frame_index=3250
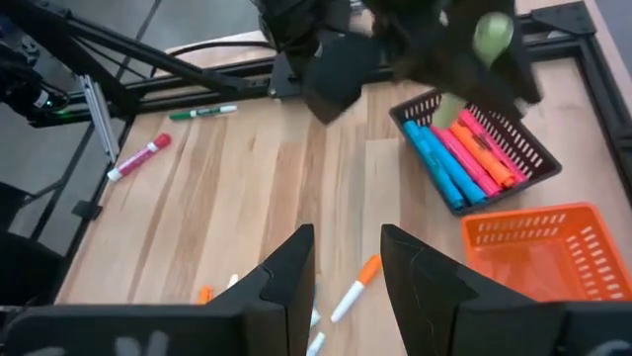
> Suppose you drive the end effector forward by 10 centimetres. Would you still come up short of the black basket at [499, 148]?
yes
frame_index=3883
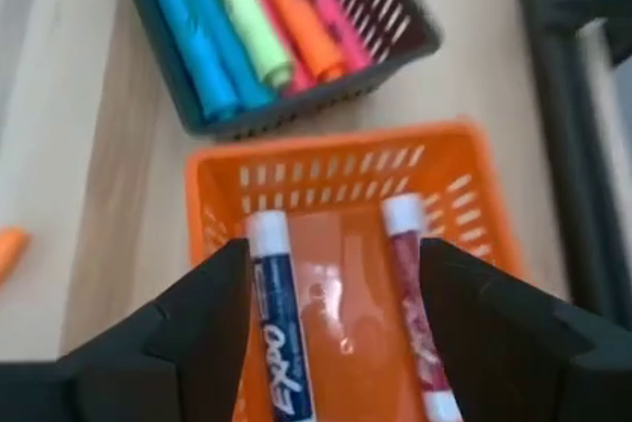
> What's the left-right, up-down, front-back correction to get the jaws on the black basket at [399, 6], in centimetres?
right by 3.9, up by 4.6, forward by 13.4
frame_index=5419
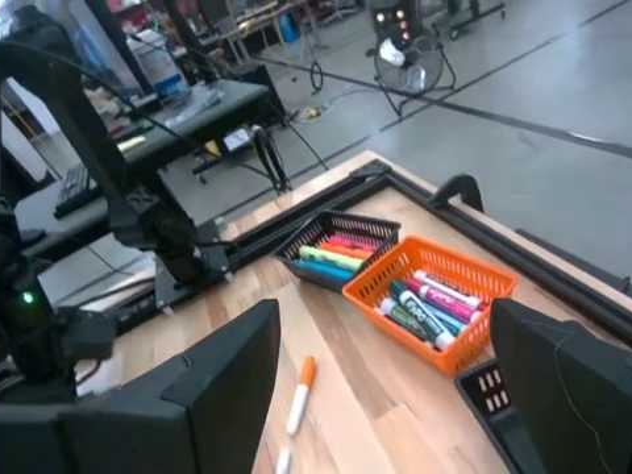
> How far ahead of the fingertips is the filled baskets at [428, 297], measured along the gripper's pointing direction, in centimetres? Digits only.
31.8
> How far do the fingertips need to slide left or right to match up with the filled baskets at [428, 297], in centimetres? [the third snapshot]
right by 8.1
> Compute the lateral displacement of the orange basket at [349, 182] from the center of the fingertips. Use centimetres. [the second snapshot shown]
right by 1.6
